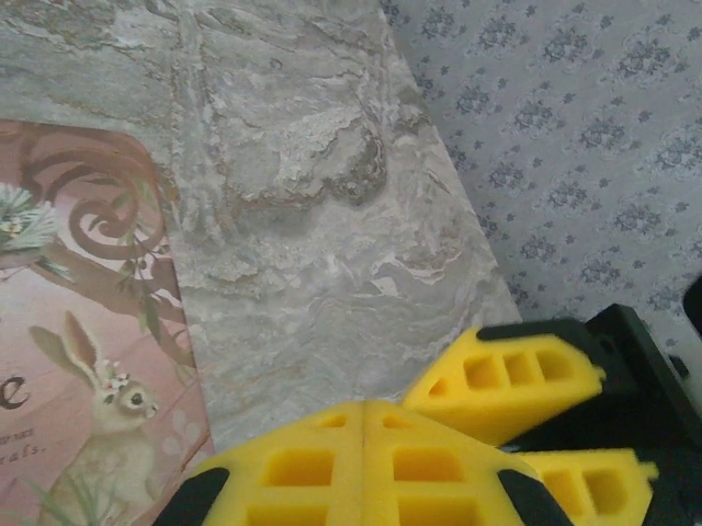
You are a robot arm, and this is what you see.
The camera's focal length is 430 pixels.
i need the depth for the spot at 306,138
approx. 0.403 metres

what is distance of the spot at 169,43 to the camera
approx. 0.328 metres

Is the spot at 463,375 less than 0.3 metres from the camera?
yes

